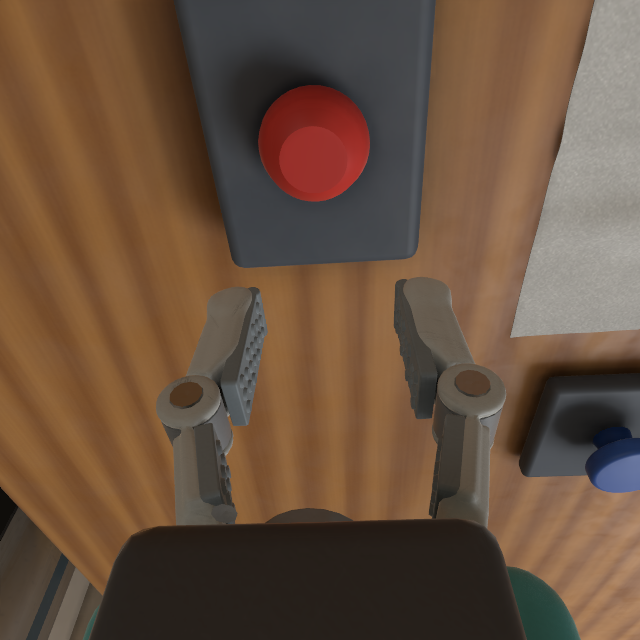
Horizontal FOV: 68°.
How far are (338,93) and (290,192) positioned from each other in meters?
0.047

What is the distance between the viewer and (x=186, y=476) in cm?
8.2

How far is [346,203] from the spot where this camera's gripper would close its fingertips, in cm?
14.5

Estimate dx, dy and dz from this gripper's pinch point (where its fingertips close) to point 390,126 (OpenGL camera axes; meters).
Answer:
(0.031, 0.094, -0.104)

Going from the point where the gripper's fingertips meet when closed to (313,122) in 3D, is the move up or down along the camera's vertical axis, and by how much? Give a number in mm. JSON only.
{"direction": "up", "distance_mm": 85}

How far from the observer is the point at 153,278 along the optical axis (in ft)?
1.068

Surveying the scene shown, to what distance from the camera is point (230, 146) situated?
0.759 ft

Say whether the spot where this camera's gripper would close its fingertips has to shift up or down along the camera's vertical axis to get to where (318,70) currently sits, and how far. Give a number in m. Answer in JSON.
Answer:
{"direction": "up", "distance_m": 0.113}

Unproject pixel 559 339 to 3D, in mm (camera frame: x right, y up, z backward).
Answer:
(181, -15, -359)

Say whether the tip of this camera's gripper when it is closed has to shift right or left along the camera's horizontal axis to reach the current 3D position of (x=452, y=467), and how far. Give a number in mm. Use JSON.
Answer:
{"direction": "right", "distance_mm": 20}

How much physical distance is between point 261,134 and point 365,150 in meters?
0.048

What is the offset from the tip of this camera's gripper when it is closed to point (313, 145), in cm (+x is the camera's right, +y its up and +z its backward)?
(-0.5, 7.8, -8.4)

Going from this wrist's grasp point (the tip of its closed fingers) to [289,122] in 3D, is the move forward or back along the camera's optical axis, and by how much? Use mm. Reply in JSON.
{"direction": "forward", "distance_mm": 81}

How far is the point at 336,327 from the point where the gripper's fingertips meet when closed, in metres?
0.233

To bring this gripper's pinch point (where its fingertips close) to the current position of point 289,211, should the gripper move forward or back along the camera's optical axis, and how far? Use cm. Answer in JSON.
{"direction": "forward", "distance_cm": 13.3}

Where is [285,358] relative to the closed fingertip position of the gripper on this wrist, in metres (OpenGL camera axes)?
(-0.029, -0.028, -0.254)

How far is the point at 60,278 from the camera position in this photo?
0.326 m

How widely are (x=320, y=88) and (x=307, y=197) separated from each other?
4.7cm

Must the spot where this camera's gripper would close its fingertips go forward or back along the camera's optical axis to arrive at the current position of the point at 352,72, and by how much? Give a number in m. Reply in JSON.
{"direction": "forward", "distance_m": 0.090}

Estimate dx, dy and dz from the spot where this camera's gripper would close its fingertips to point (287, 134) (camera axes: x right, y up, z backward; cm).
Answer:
(-1.6, 8.1, -8.2)
